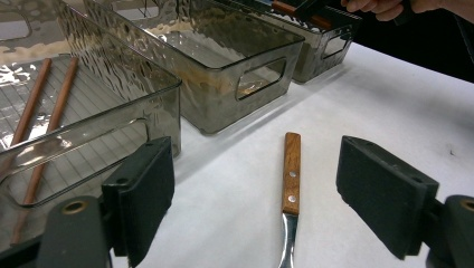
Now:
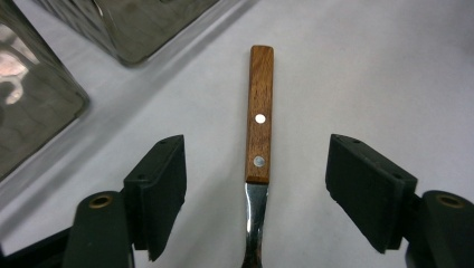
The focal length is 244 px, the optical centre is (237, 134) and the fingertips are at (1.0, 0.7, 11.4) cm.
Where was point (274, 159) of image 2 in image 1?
[301, 203]
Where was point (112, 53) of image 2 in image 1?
[197, 125]
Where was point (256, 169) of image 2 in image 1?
[290, 203]
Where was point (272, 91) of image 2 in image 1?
[300, 161]
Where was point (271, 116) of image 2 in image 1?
[299, 174]
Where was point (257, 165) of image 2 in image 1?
[291, 201]
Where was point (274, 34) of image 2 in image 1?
[300, 128]
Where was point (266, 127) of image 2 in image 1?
[296, 180]
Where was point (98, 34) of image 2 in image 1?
[194, 111]
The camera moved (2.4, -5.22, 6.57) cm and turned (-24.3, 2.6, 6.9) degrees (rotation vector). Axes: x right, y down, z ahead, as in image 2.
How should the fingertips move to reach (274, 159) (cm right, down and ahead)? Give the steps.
In image 1: (301, 203)
Lens distortion: small
With the camera's turn undone = (301, 203) rotated by (24.3, -2.6, -6.9) degrees = (289, 90)
Disparity in y = 90 − 159 = -69 px
Pixels from centre = 90 − 134 = -44 px
Depth = (focal length × move down − pixels from centre × move ahead) / disparity = (244 × (-5.22) − (-44) × 6.57) / (-69) = (-1273.68 − (-289.08)) / (-69) = -984.6 / (-69) = 14.3 cm
Right of the camera = (x − centre x) × depth / focal length = (274 − 237) × 14.3 / 244 = 2.2 cm
Down from the camera = (y − centre y) × depth / focal length = (159 − 134) × 14.3 / 244 = 1.5 cm
Offset = (right, down, depth) − fingertips = (2.2, 1.5, 14.3) − (1.0, 0.7, 11.4) = (1.2, 0.8, 2.9) cm
Would closing now pinch that exact spot? no
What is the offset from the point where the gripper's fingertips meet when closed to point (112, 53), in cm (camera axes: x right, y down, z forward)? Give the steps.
In image 1: (197, 125)
Lens distortion: small
With the camera's turn undone = (197, 125) rotated by (24.3, -2.6, -6.9) degrees = (173, 19)
Disparity in x = 173 − 112 = 61 px
Pixels from centre = 173 − 237 = -64 px
Depth = (focal length × move right − pixels from centre × move ahead) / disparity = (244 × 2.4 − (-64) × 6.57) / 61 = (585.6 − (-420.48)) / 61 = 1006.08 / 61 = 16.5 cm
Right of the camera = (x − centre x) × depth / focal length = (112 − 237) × 16.5 / 244 = -8.5 cm
Down from the camera = (y − centre y) × depth / focal length = (53 − 134) × 16.5 / 244 = -5.5 cm
Offset = (right, down, depth) − fingertips = (-8.5, -5.5, 16.5) − (1.0, 0.7, 11.4) = (-9.5, -6.2, 5.1) cm
Would closing now pinch that exact spot? no
